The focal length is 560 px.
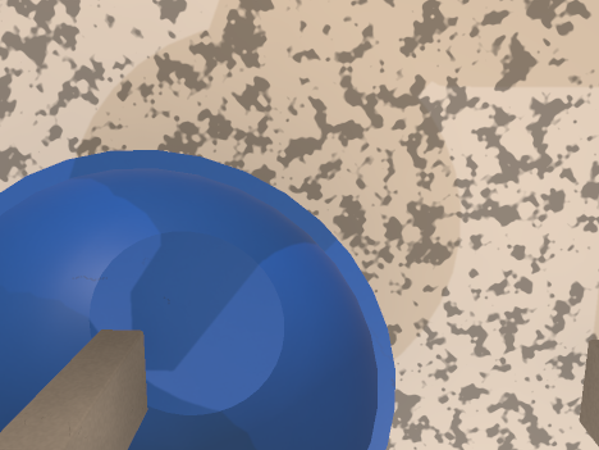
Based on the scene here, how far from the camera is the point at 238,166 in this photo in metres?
0.119

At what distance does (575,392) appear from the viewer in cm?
13.1

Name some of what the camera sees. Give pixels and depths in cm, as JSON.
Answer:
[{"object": "bowl", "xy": [213, 318], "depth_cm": 12.4}]

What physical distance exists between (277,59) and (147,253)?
4.9 cm

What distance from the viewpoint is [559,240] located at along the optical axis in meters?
0.122

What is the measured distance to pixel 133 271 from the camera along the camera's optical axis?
12.2cm

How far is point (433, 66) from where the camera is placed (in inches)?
4.45

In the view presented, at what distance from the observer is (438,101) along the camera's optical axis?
0.377ft

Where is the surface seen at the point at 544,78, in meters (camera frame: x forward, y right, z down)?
(0.113, 0.050, -0.030)

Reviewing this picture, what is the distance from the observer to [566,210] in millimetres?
120

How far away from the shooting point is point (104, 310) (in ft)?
0.407

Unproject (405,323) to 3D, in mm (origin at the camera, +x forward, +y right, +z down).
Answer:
(127, 24, 22)
